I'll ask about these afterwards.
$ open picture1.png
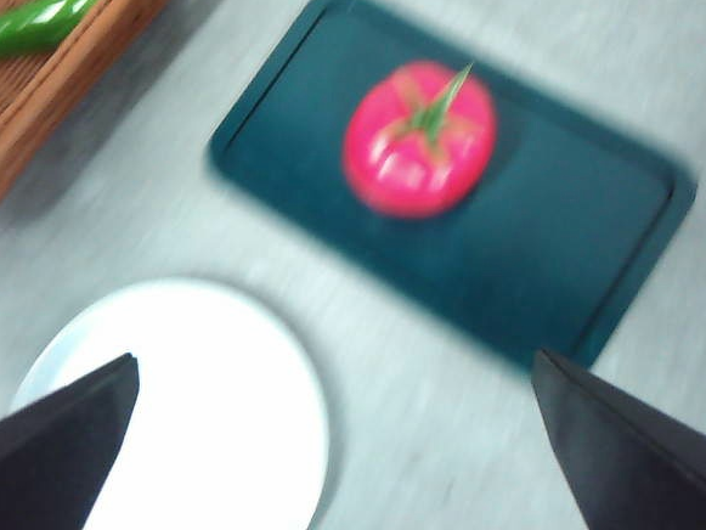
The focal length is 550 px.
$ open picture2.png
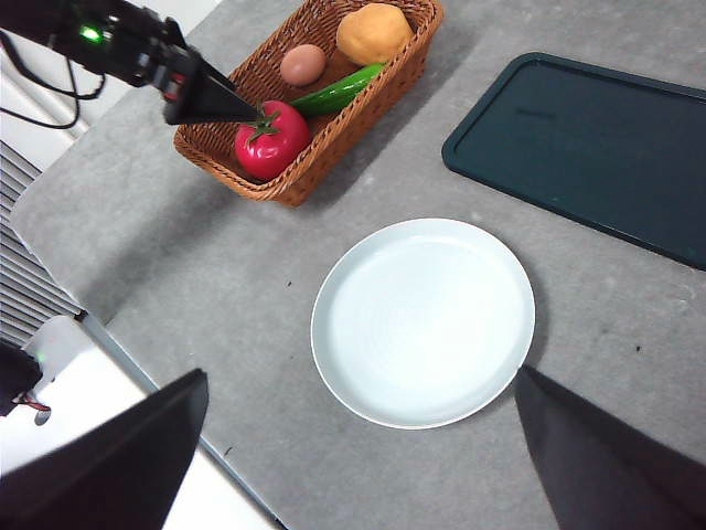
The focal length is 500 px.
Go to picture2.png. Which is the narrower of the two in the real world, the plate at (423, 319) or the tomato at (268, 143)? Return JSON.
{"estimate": "tomato"}
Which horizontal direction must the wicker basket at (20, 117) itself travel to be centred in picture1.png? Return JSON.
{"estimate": "right"}
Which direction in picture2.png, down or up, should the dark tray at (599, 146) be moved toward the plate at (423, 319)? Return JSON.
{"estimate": "down"}
